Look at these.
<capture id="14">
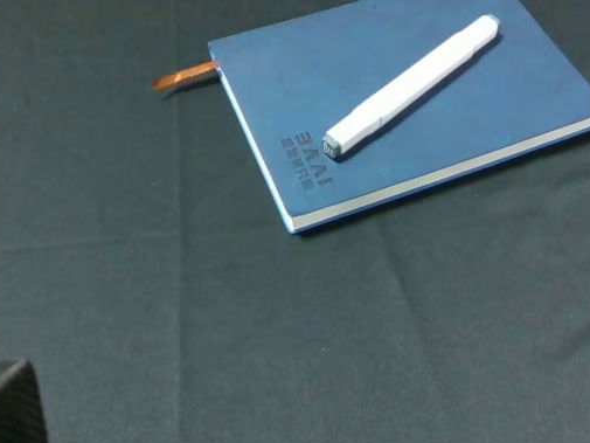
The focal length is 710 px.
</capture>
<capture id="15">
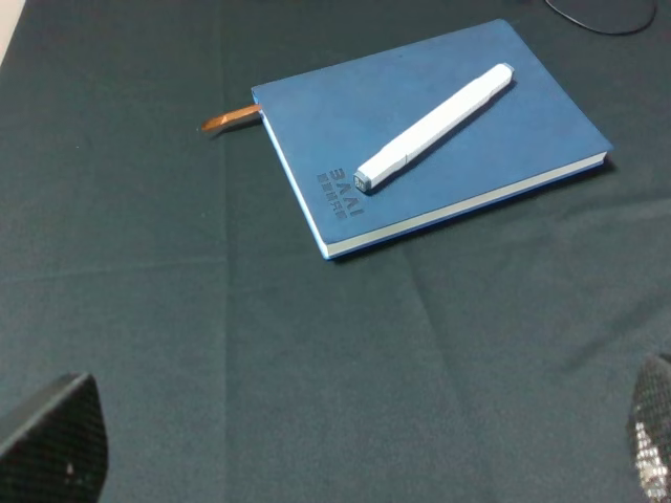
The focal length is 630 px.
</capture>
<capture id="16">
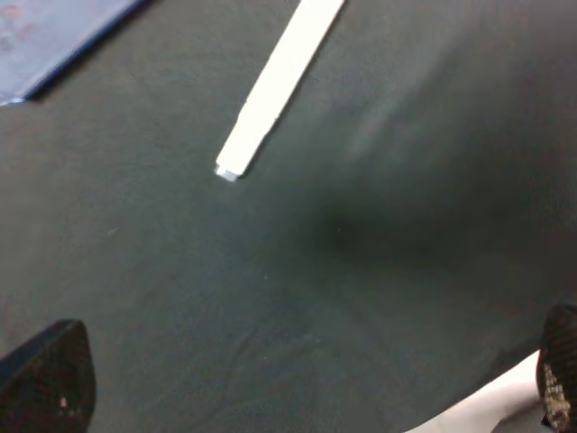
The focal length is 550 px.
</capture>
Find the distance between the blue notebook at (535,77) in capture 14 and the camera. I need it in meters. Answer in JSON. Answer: {"value_m": 0.440}
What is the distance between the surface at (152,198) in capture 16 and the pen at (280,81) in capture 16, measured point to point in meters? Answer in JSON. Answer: {"value_m": 0.083}
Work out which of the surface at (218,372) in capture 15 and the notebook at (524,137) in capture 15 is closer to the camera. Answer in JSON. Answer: {"value": "surface at (218,372) in capture 15"}
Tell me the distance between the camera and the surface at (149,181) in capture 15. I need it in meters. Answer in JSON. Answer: {"value_m": 0.438}
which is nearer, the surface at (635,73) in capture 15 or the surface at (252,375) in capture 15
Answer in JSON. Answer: {"value": "surface at (252,375) in capture 15"}
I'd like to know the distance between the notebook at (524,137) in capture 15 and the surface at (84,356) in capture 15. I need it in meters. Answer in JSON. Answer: {"value_m": 0.310}
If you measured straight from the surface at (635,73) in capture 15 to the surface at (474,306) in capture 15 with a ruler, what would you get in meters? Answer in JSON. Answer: {"value_m": 0.254}
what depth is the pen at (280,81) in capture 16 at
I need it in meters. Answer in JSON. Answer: {"value_m": 0.256}
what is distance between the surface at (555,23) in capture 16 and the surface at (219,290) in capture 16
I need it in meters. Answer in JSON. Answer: {"value_m": 0.214}
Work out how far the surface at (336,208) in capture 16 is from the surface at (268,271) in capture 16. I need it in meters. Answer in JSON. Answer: {"value_m": 0.048}
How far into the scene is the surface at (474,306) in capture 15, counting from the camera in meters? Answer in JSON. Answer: {"value_m": 0.382}
